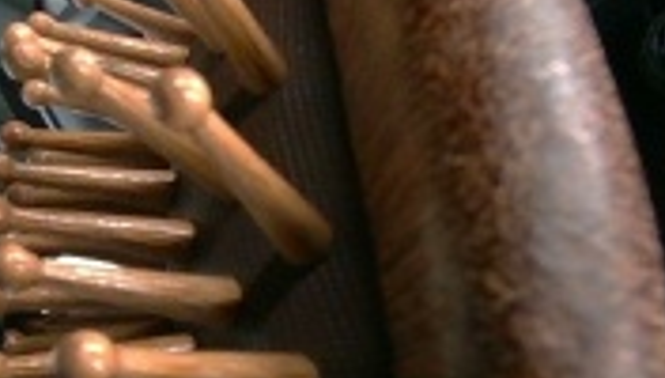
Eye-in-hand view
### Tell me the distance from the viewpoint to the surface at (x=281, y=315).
7.4 centimetres

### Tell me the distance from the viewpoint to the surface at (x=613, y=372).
5.4 centimetres

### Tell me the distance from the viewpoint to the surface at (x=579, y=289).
5.5 centimetres

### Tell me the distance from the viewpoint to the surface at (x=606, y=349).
5.4 centimetres

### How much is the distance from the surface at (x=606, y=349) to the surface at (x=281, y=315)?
2.9 centimetres

